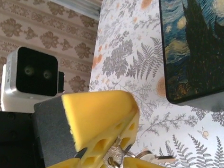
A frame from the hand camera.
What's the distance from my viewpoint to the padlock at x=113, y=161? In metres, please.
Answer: 0.11m
